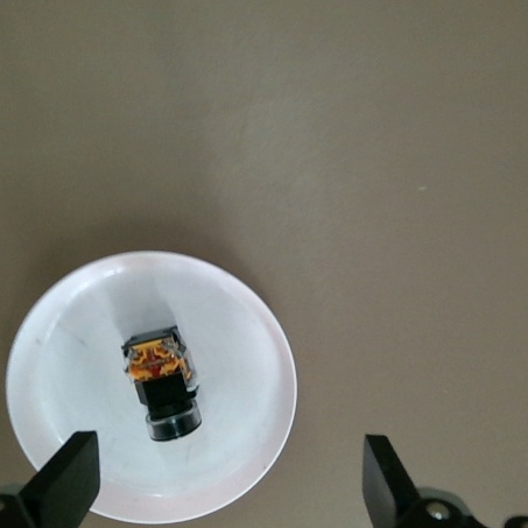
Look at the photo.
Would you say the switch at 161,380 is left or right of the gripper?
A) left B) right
A
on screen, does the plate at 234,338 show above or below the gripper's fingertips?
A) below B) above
B
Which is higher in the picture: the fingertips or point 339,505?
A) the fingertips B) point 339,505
A
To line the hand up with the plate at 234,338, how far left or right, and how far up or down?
Left: 0.3 in / up: 0.2 in
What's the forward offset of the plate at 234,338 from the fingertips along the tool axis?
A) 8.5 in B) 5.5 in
B
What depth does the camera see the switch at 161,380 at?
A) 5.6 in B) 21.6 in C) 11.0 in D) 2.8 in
C
